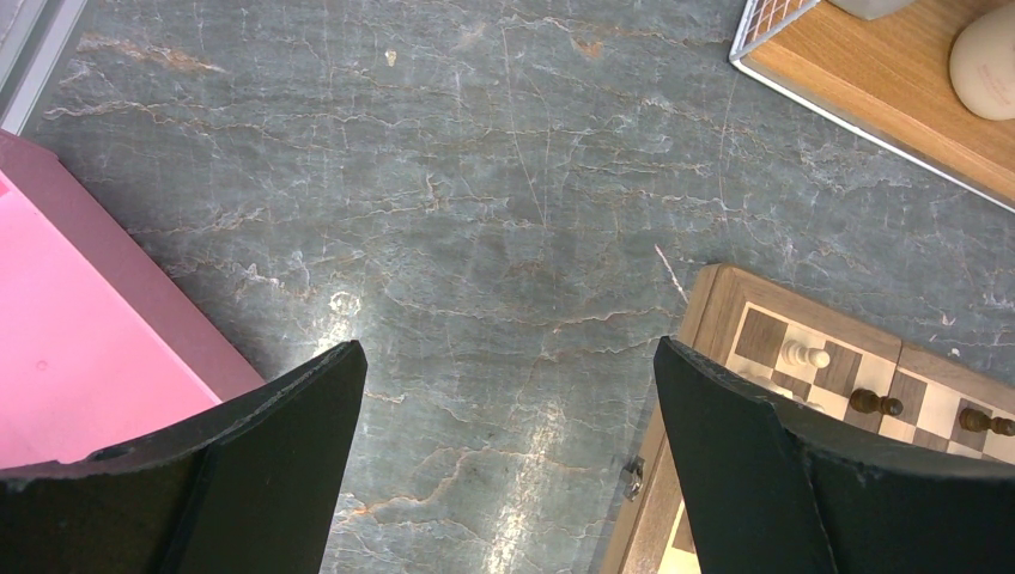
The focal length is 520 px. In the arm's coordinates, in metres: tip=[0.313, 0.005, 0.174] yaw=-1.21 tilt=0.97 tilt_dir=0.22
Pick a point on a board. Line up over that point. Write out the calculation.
Board: at (752, 316)
Going straight down, the gripper lands at: (456, 340)
Offset right in the image: about 0.182 m
Offset up in the image: about 0.015 m
Image right, in the arm's axes = (cos(yaw), sin(yaw)) = (cos(-1.21), sin(-1.21)) = (0.353, -0.936)
Image up, in the arm's axes = (-sin(yaw), cos(yaw)) = (0.936, 0.353)
Move = offset right * image right + offset up * image up = 0.182 * (0.353, -0.936) + 0.015 * (0.936, 0.353) = (0.078, -0.165) m
Goal = tip + move = (0.313, 0.005) + (0.078, -0.165) = (0.391, -0.160) m
Distance to move = sqrt(0.078^2 + (-0.165)^2) = 0.183 m
Already lined up (within 0.02 m)? 0.183 >= 0.02, so no
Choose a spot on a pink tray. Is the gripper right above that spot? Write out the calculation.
Pink tray: at (117, 361)
Going straight down, the gripper lands at: (456, 340)
Offset right in the image: about -0.178 m
Offset up in the image: about -0.012 m
Image right, in the arm's axes = (cos(yaw), sin(yaw)) = (cos(-1.21), sin(-1.21)) = (0.353, -0.936)
Image up, in the arm's axes = (-sin(yaw), cos(yaw)) = (0.936, 0.353)
Move = offset right * image right + offset up * image up = -0.178 * (0.353, -0.936) + (-0.012) * (0.936, 0.353) = (-0.074, 0.162) m
Goal = tip + move = (0.313, 0.005) + (-0.074, 0.162) = (0.239, 0.167) m
Distance to move = sqrt((-0.074)^2 + 0.162^2) = 0.178 m
Lined up (within 0.02 m)? 0.178 >= 0.02, so no
